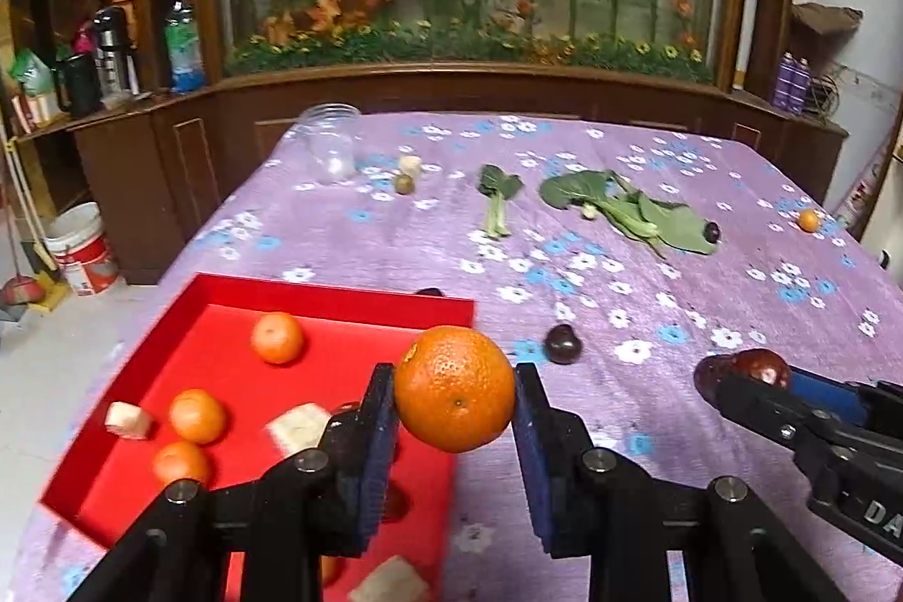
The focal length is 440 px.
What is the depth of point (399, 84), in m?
1.294
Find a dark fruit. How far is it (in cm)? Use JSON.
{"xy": [761, 365], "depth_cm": 14.2}
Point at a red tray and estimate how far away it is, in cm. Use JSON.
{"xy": [212, 303], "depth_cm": 33.9}
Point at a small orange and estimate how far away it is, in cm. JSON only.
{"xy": [455, 393], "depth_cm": 10.2}
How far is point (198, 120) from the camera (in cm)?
126.9
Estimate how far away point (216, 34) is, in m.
1.180
